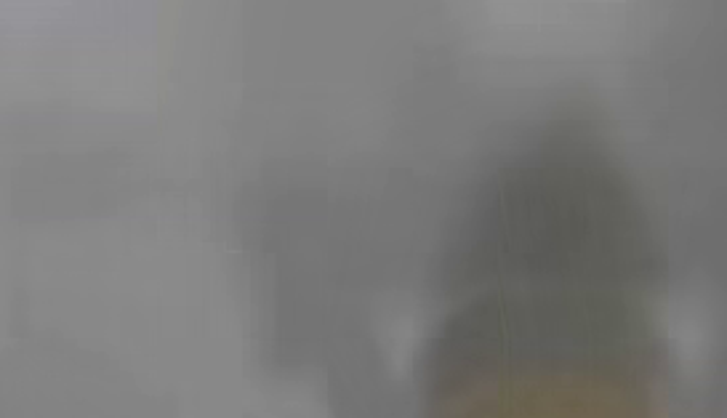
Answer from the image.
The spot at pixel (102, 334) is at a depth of 24.3 centimetres.
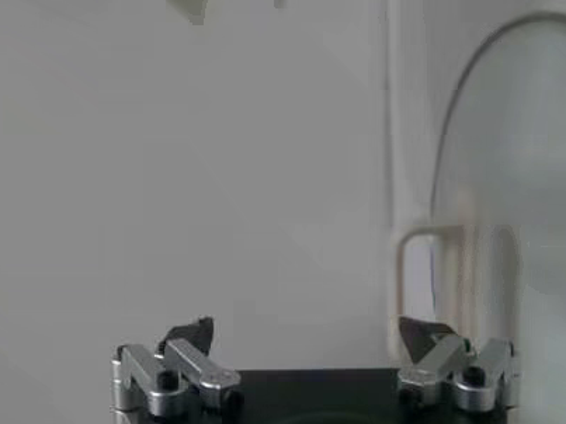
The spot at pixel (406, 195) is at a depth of 52.4 centimetres.
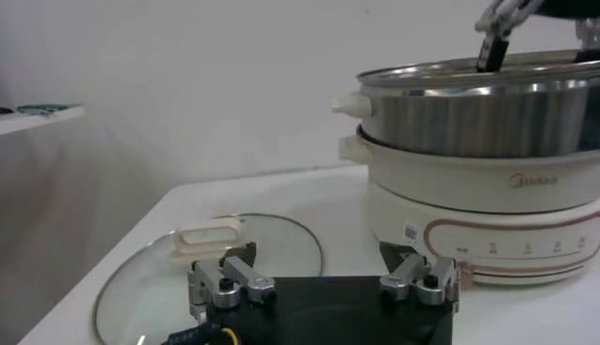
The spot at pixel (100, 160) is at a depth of 72.9 centimetres.
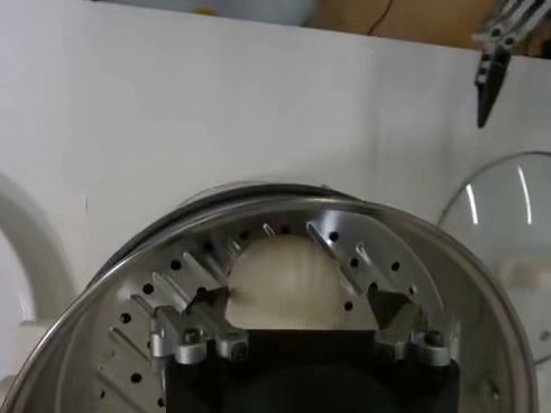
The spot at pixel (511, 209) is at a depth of 45.3 centimetres.
